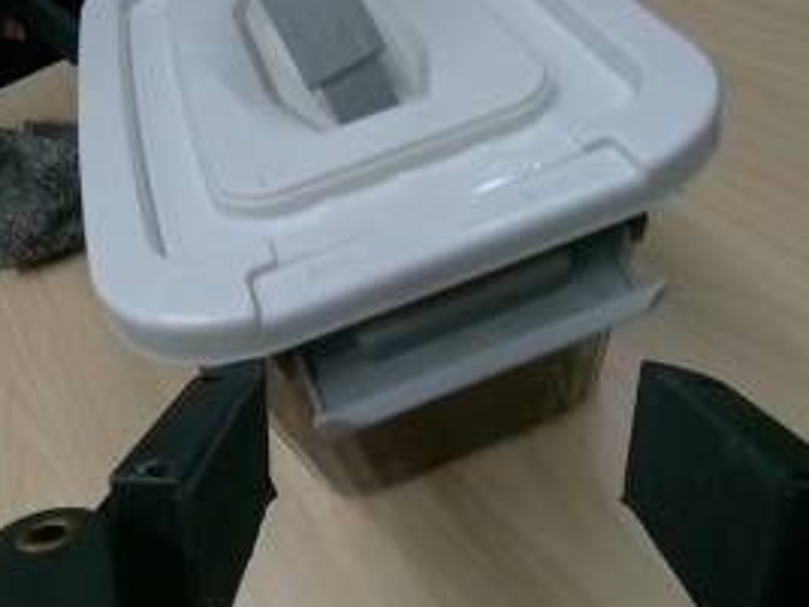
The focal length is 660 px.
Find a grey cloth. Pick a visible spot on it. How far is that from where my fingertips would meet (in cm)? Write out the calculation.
Where the fingertips would meet: pixel (437, 407), depth ≈ 11.2 cm
Grey cloth: pixel (16, 228), depth ≈ 37.1 cm
Ahead = object depth − fingertip depth = 37.1 − 11.2 = 25.9 cm
Right of the fingertips ≈ -21.9 cm
Down from the fingertips ≈ -8.3 cm
Straight-line distance = √(ahead² + right² + down²) = √(25.9² + (-21.9)² + (-8.3)²) = 34.9 cm
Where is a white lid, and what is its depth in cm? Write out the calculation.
Pixel: (282, 221)
Edge pixels: (83, 178), (689, 178)
Size in pixels = 689 − 83 = 606 px
Actual size ≈ 16.3 cm
Distance from the camera = focal length × actual size ÷ size in pixels = 660 × 16.3 ÷ 606 = 17.8 cm
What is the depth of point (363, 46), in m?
0.175
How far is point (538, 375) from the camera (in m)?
0.227
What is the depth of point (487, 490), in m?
0.251
